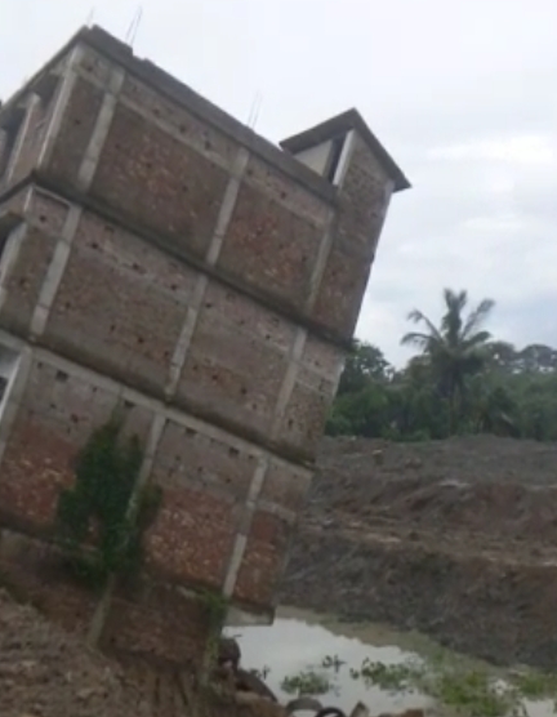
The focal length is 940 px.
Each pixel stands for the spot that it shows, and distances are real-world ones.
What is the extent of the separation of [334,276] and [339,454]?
29287mm

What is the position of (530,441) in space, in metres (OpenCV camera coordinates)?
(12.31, 4.06, 46.00)

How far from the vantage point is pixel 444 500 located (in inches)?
1439

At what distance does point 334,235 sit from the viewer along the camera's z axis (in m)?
18.0

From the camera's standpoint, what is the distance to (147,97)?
1585 centimetres

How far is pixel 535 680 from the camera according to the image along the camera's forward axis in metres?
21.4

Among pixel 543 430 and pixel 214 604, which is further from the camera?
pixel 543 430

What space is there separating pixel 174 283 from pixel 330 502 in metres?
26.3

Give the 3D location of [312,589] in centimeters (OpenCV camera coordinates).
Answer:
(119, 809, 3292)

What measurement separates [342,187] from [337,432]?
3409 cm

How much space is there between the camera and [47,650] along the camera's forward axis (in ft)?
32.2

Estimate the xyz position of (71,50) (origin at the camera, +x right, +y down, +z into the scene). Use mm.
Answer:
(-3402, -5055, 15388)

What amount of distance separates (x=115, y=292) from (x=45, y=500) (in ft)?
11.6

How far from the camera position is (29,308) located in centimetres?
1461

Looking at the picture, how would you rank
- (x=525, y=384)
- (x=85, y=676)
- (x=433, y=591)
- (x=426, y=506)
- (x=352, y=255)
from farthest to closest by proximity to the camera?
1. (x=525, y=384)
2. (x=426, y=506)
3. (x=433, y=591)
4. (x=352, y=255)
5. (x=85, y=676)

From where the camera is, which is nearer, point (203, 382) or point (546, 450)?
point (203, 382)

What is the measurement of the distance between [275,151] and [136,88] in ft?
9.50

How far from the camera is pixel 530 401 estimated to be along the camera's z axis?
180 ft

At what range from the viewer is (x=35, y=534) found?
47.4 ft

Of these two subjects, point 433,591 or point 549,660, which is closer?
point 549,660

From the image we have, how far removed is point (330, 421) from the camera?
50.6 m

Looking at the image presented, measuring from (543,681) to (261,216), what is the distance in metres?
12.5

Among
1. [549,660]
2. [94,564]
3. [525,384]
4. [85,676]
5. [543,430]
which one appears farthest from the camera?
[525,384]
